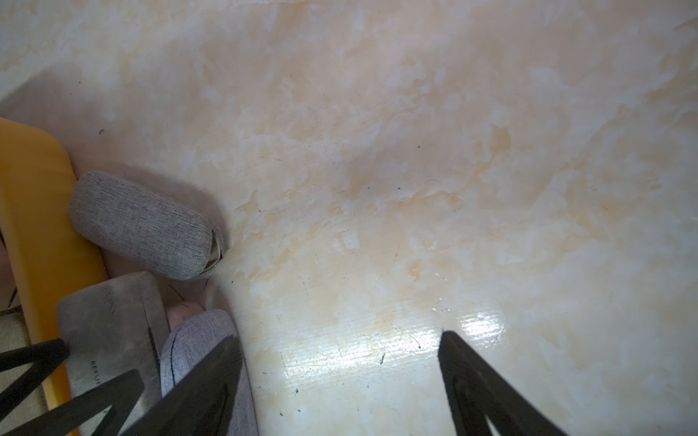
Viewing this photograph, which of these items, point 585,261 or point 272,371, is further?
point 272,371

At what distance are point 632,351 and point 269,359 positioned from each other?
27.7 centimetres

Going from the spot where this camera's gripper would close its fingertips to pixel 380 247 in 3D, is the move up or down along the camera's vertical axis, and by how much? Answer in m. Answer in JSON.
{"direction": "up", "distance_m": 0.023}

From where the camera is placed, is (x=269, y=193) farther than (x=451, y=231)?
Yes

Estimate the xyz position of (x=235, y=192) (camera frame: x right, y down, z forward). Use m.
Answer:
(-0.103, -0.019, 0.237)

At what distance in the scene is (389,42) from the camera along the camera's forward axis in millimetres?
213

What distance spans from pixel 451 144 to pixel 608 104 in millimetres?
111

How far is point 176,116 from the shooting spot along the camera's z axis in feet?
0.831

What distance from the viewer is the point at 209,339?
19.3 cm

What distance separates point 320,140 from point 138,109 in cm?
20.9

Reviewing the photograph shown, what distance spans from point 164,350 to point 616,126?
366mm

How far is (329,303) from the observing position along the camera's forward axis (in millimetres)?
215

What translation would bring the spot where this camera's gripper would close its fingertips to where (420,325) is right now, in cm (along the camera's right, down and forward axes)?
(6.3, 3.5, 10.4)

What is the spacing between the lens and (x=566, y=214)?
0.599 ft

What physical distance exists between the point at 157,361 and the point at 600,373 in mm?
325

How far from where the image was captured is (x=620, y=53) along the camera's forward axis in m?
0.180

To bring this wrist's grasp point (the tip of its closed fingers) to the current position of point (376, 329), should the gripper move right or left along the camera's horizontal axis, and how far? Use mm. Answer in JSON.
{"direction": "right", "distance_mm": 28}

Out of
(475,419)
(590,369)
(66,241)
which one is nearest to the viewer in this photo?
(475,419)

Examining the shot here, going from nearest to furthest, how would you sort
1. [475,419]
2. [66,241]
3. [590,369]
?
[475,419]
[590,369]
[66,241]

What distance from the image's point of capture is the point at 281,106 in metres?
0.230

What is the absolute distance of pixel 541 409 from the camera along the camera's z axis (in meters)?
0.181

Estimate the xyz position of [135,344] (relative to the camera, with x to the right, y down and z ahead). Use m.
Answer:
(-0.155, 0.092, 0.183)

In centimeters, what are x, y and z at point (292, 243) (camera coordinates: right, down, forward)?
(-4.6, 2.6, 22.4)

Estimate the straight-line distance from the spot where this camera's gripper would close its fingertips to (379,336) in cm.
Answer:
12.3

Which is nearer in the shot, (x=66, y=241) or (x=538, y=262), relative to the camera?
(x=538, y=262)

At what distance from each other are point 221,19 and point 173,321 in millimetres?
275

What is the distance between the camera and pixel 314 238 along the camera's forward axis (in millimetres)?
219
